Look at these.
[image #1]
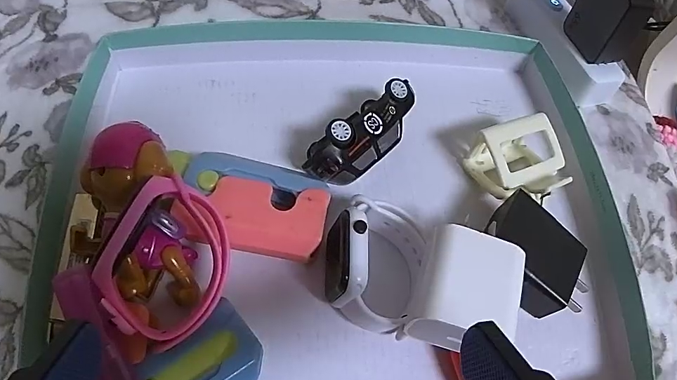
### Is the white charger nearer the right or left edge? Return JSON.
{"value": "right"}

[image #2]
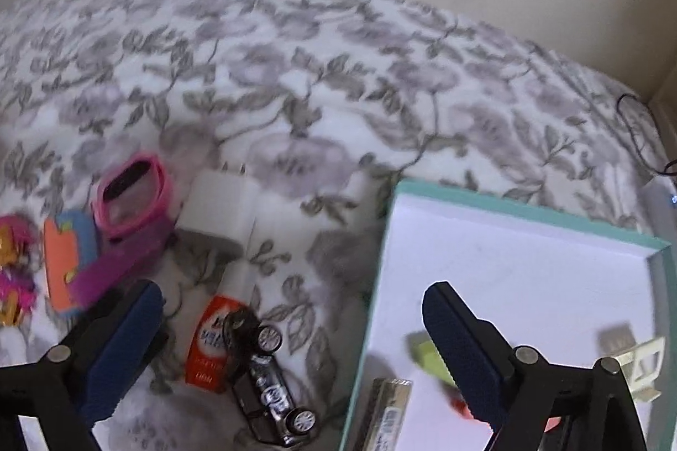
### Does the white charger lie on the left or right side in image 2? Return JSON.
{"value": "left"}

